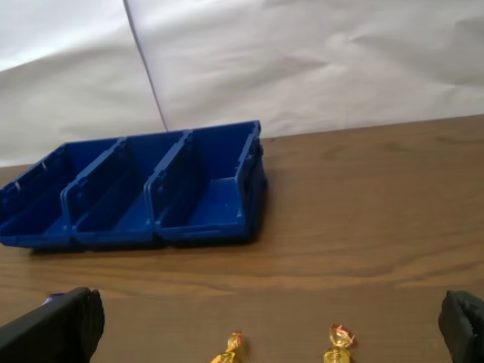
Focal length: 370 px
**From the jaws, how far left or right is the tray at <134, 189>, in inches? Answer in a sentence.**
Measured sideways from the fingers, the position of the tray at <134, 189> is 7.9 inches to the left.

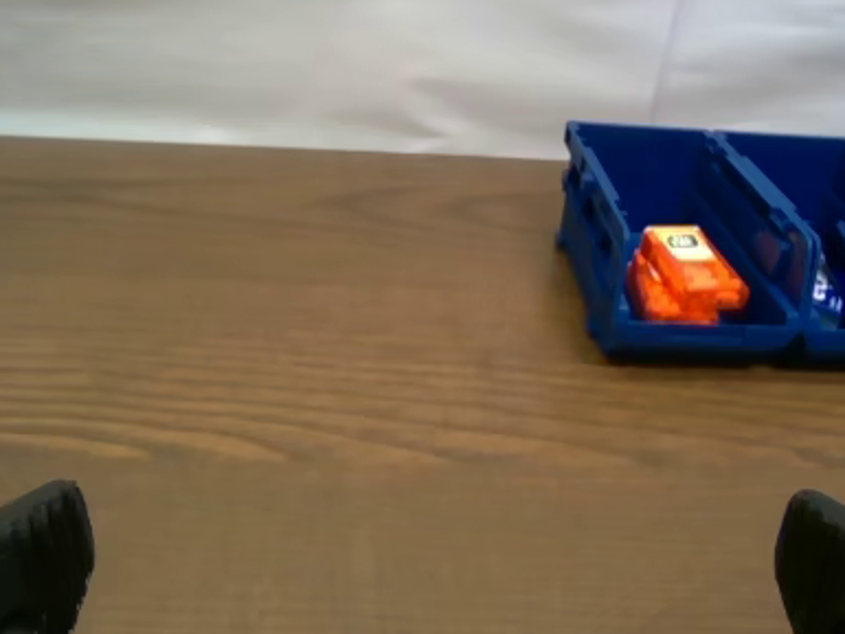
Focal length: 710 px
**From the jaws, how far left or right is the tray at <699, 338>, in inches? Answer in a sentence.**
Measured sideways from the fingers, the position of the tray at <699, 338> is 5.0 inches to the right.

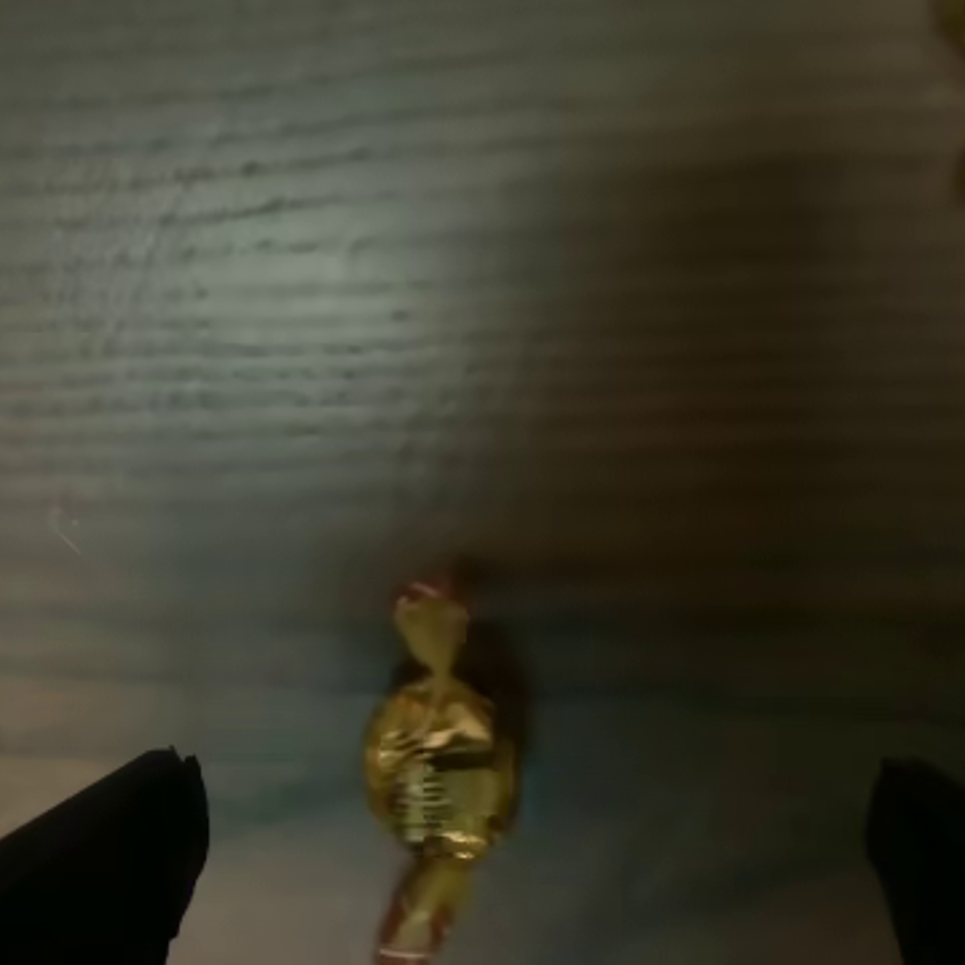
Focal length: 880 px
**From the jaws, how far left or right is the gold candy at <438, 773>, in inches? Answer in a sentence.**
Measured sideways from the fingers, the position of the gold candy at <438, 773> is 0.6 inches to the left.

